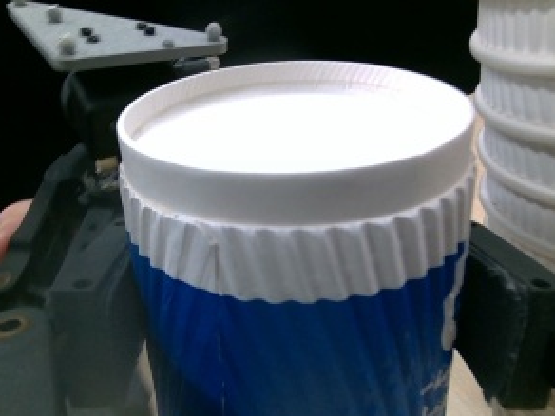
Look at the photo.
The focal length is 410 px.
[INFO] depth at pixel <164, 392>: 7 centimetres.
[INFO] pixel <236, 4> camera depth: 108 centimetres.
[INFO] estimated 3D distance, pixel <365, 386> to pixel <164, 392>: 4 centimetres.
